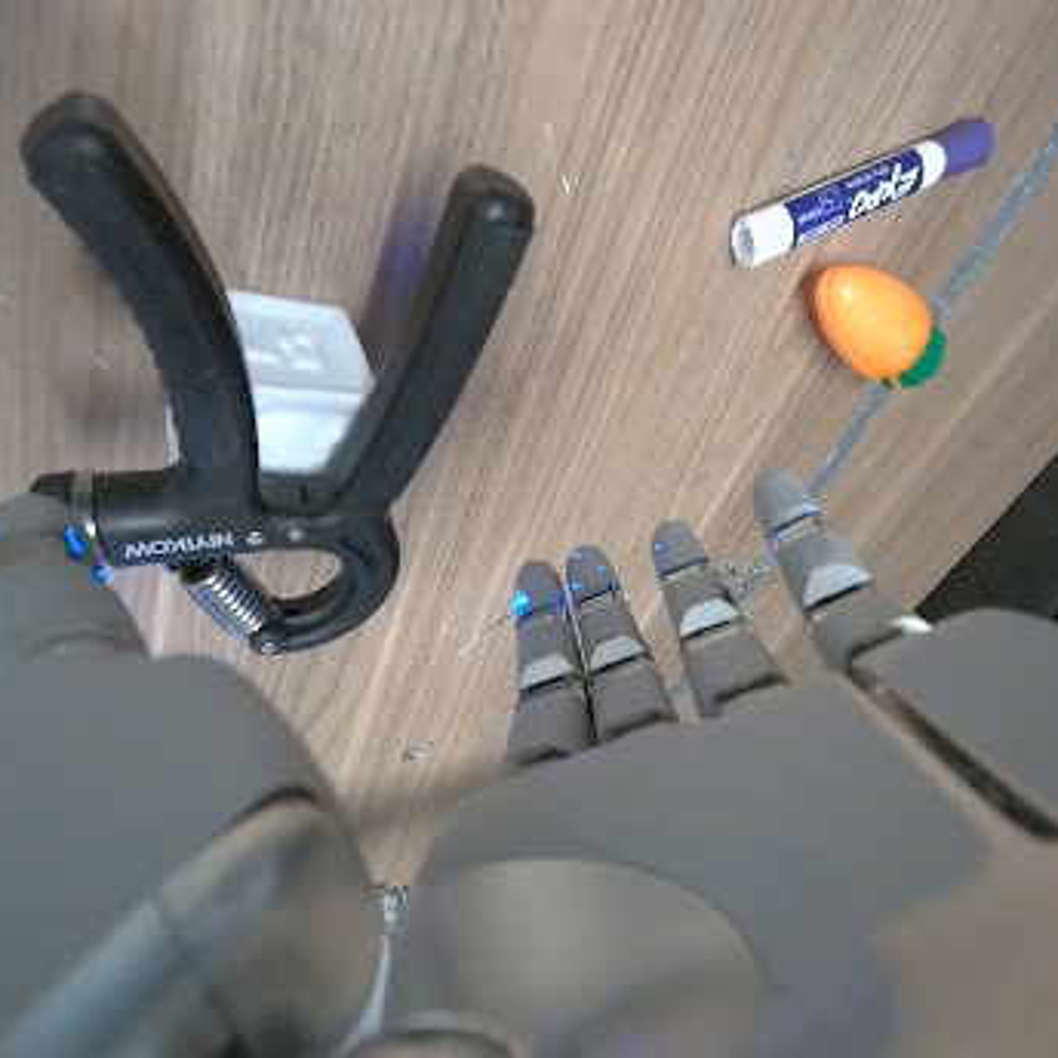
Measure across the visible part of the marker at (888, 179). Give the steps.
True size ≈ 12.1 cm
Endpoints: (729, 249), (995, 134)
Size in the image = √((995 − 729)² + (249 − 134)²) = 290 px
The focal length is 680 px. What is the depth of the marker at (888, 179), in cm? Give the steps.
Distance = focal length × true size ÷ size in the image = 680 × 12.1 ÷ 290 = 28.4 cm
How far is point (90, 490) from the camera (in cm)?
17.4
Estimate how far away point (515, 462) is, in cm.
31.5
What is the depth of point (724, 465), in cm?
38.1
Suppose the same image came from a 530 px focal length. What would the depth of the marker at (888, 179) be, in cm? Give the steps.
Distance = focal length × true size ÷ size in the image = 530 × 12.1 ÷ 290 = 22.1 cm
